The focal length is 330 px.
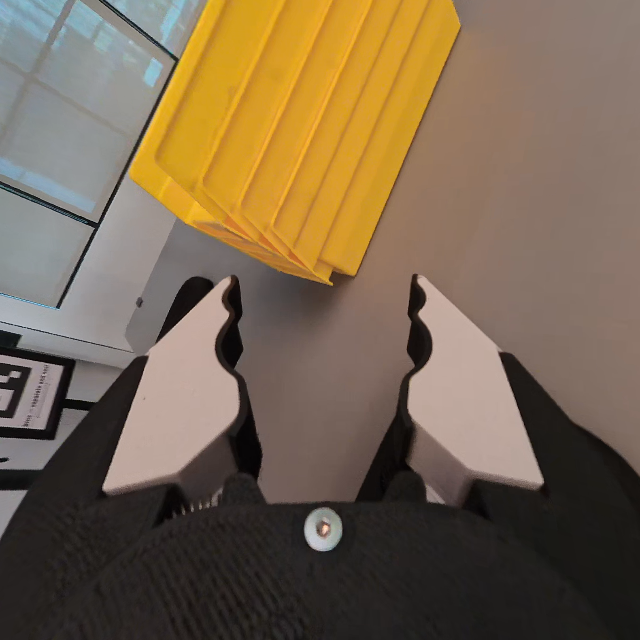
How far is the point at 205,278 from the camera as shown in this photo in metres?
0.576

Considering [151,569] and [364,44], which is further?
[364,44]

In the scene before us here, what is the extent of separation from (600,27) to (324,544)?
0.327 meters

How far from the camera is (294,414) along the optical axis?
11.78 inches

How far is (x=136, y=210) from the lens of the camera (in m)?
2.706

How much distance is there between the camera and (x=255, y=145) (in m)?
0.202

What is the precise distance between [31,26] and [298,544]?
11.624ft

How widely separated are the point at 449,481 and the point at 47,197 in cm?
325.0

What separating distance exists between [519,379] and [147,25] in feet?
12.045

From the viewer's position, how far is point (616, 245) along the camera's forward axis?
0.530 ft

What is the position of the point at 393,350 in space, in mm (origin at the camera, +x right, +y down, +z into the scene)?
(56, 22, 243)

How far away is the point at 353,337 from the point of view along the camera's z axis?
27.6 cm

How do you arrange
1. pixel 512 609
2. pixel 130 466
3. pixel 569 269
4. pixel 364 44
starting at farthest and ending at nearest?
1. pixel 364 44
2. pixel 569 269
3. pixel 130 466
4. pixel 512 609

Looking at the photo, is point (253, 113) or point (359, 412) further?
point (359, 412)

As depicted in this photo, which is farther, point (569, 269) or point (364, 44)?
point (364, 44)

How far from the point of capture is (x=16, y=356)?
89.9 centimetres

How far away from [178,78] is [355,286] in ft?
0.627

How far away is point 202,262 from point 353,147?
1.435ft

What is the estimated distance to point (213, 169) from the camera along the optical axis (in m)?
0.192

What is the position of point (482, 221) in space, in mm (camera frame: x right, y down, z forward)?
(114, -69, 221)

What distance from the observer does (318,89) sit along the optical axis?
217mm

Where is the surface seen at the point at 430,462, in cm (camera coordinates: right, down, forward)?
(2.3, 3.0, 6.9)

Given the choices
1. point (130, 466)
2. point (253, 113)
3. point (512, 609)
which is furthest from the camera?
point (253, 113)
